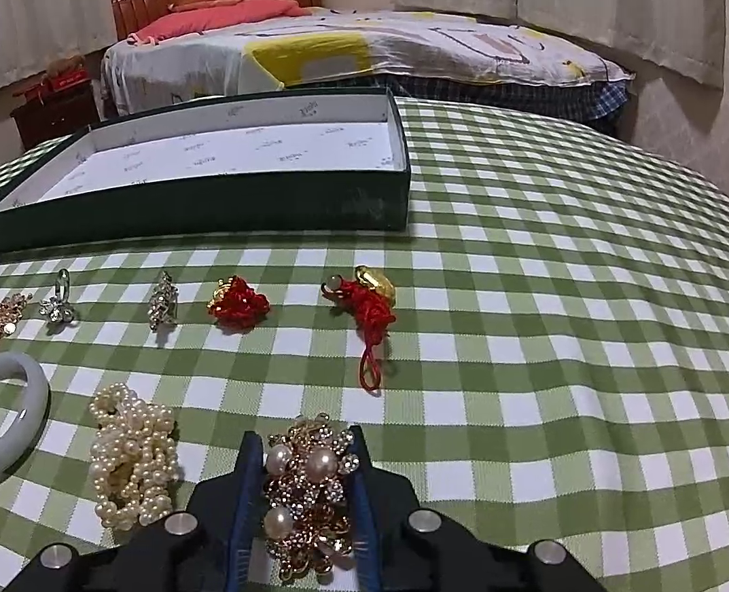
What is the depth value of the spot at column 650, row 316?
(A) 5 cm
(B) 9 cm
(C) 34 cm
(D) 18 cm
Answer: (D) 18 cm
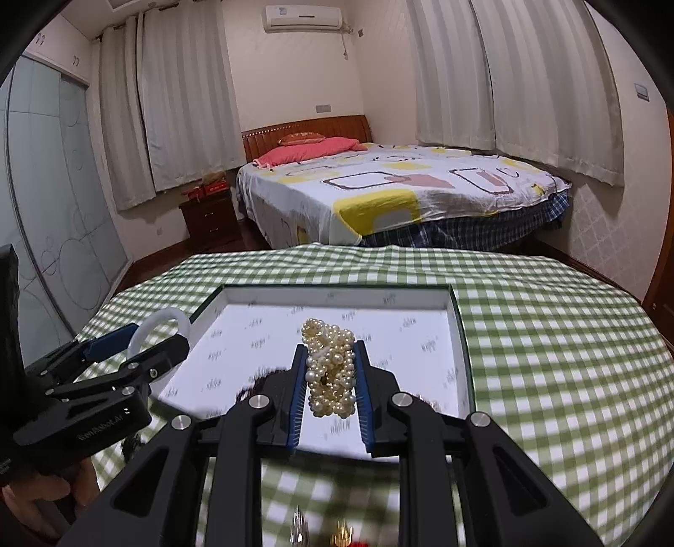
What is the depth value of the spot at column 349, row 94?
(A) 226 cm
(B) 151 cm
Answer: (A) 226 cm
